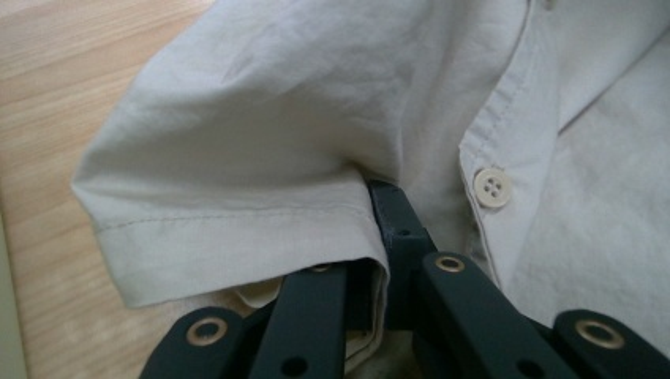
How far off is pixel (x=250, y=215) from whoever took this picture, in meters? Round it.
0.09 m, roughly.
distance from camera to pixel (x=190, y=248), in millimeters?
84 mm.
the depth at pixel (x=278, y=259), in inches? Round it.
Its depth is about 3 in.
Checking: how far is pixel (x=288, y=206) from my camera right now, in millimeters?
It's about 91 mm away.
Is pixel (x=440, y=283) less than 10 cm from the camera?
yes
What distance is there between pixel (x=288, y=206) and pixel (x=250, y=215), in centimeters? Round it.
Approximately 1 cm.
